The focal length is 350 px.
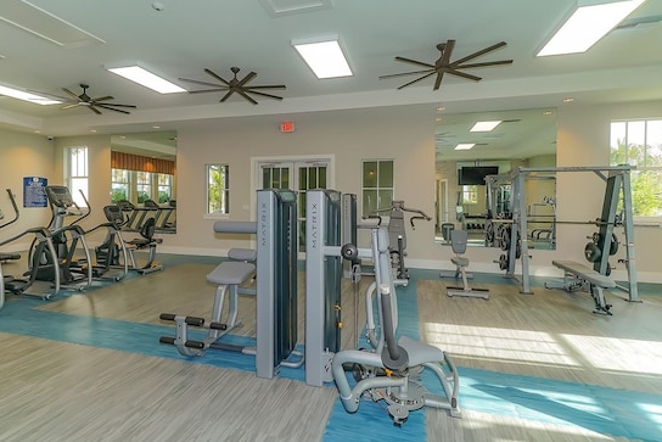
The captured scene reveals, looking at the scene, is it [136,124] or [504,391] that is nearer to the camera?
[504,391]

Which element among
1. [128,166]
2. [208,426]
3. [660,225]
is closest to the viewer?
[208,426]

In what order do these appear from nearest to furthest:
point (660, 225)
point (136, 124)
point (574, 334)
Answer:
point (574, 334) → point (660, 225) → point (136, 124)

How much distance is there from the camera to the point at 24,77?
5020 mm

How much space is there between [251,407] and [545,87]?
19.2 feet

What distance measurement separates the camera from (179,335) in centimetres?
274

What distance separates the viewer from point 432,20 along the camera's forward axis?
364cm

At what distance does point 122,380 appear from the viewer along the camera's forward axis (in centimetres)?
247

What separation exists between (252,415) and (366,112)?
5525 millimetres

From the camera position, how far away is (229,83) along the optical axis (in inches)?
192

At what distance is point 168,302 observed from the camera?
4.36 metres

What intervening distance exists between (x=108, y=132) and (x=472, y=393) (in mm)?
9161

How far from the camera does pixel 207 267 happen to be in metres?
6.72

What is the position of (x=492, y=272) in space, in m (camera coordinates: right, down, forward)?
(2.93, 0.92, 6.59)

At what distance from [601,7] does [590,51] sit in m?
1.28

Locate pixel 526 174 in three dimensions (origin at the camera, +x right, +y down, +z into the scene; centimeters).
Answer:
(332, -80, 613)

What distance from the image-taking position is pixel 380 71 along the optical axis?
16.7 feet

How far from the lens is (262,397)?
2332mm

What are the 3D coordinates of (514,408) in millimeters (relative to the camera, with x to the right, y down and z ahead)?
(1152, 1184, 2321)

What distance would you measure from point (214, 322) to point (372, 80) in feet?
14.3

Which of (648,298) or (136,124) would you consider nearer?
(648,298)

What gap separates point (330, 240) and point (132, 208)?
5.73 m

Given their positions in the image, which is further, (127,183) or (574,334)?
(127,183)
